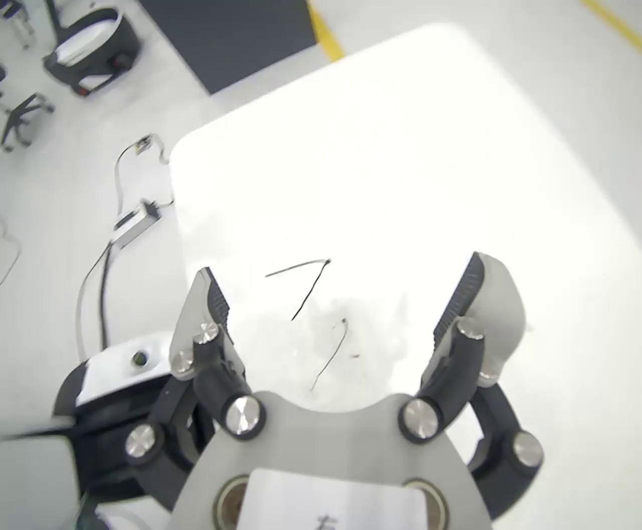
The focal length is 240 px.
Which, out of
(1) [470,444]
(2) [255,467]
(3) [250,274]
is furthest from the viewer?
(3) [250,274]

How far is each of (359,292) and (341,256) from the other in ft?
0.18

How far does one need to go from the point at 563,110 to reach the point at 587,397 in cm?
135.7

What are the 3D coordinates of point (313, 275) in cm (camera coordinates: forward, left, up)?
(33.5, 2.1, -3.1)

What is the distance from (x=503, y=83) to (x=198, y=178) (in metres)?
0.51

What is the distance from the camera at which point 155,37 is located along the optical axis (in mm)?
1837

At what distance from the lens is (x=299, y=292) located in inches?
13.09

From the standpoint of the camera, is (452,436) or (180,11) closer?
(452,436)

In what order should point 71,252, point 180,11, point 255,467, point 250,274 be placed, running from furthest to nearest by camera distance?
point 71,252
point 180,11
point 250,274
point 255,467

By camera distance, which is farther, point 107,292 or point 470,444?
point 107,292

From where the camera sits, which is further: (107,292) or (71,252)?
(71,252)

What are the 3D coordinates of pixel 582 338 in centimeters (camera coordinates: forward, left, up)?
(25.8, -28.0, -9.5)

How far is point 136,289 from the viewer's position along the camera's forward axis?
1.22m

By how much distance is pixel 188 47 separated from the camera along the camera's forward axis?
1.14 metres

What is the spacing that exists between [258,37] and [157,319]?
1582mm

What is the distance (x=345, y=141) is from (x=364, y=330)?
0.938ft

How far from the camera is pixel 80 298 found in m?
1.25

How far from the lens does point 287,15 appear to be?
1.24m

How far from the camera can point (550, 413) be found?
0.808 ft

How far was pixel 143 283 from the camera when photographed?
122.3 cm

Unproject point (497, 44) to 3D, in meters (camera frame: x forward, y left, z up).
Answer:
(1.192, -0.858, 1.082)

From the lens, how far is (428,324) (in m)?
0.29

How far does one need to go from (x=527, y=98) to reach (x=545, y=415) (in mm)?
412
